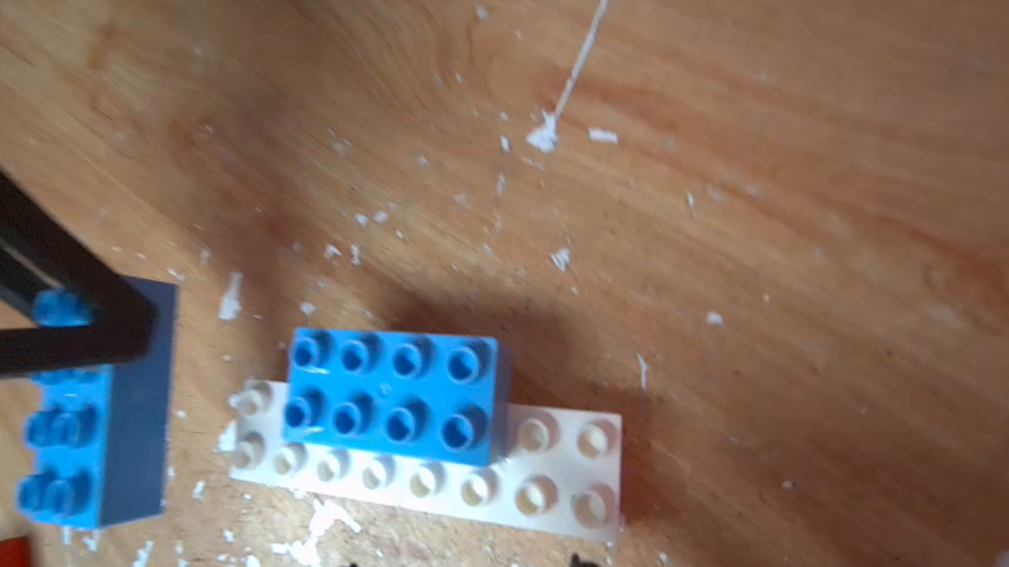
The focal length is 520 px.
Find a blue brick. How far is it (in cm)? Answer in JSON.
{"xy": [383, 391], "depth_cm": 15.0}
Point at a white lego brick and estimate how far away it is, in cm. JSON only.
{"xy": [549, 488], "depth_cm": 15.0}
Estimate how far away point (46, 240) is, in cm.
12.4
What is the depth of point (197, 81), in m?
0.26
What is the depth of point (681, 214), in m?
0.18
